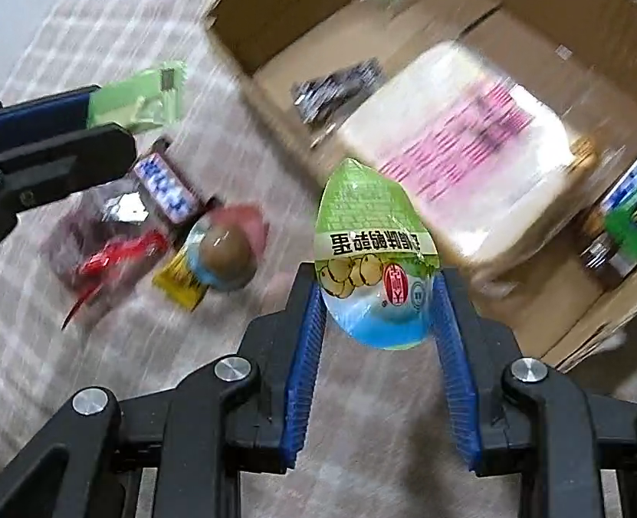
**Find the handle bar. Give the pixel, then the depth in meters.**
I can't find the handle bar in this picture.

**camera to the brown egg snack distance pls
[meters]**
0.242 m

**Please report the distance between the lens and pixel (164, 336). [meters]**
0.258 m

